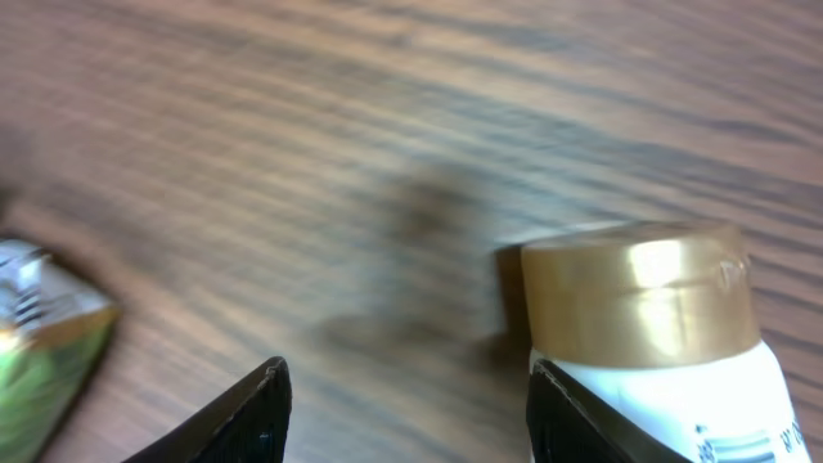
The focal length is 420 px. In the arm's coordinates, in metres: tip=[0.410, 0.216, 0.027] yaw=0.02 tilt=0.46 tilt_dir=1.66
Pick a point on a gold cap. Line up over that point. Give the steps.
Gold cap: pixel (638, 293)
Where the gripper would land: (411, 345)
Gap right in the image: about 0.053 m
Gap up in the image: about 0.020 m
Image right, in the arm's axes = (cos(yaw), sin(yaw)) = (cos(0.02), sin(0.02)) = (1.000, 0.020)
Image up, in the arm's axes = (-sin(yaw), cos(yaw)) = (-0.020, 1.000)
Move = gap right * image right + gap up * image up = 0.053 * (1.000, 0.020) + 0.020 * (-0.020, 1.000) = (0.053, 0.021) m
Goal = tip + move = (0.410, 0.216) + (0.053, 0.021) = (0.463, 0.237) m
Distance to move = sqrt(0.053^2 + 0.021^2) = 0.057 m
Lined up already (within 0.02 m)? 0.057 >= 0.02, so no
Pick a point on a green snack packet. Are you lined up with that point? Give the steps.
Green snack packet: pixel (58, 315)
Where the gripper would land: (411, 345)
Gap right in the image: about -0.096 m
Gap up in the image: about 0.011 m
Image right, in the arm's axes = (cos(yaw), sin(yaw)) = (cos(0.02), sin(0.02)) = (1.000, 0.020)
Image up, in the arm's axes = (-sin(yaw), cos(yaw)) = (-0.020, 1.000)
Move = gap right * image right + gap up * image up = -0.096 * (1.000, 0.020) + 0.011 * (-0.020, 1.000) = (-0.096, 0.009) m
Goal = tip + move = (0.410, 0.216) + (-0.096, 0.009) = (0.314, 0.225) m
Distance to move = sqrt((-0.096)^2 + 0.009^2) = 0.096 m
Lined up (within 0.02 m)? 0.096 >= 0.02, so no
